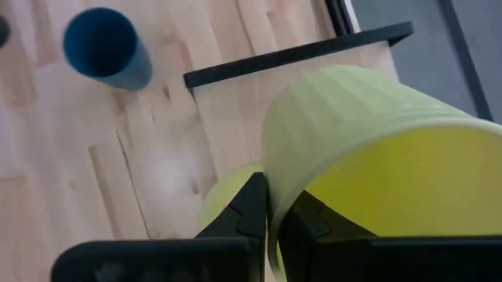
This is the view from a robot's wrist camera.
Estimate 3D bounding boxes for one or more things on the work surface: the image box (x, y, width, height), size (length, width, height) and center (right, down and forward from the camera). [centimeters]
- blue plastic cup: [63, 8, 89, 83]; [7.9, 7.7, 10.5]; [-16.5, -10.4, 31.9] cm

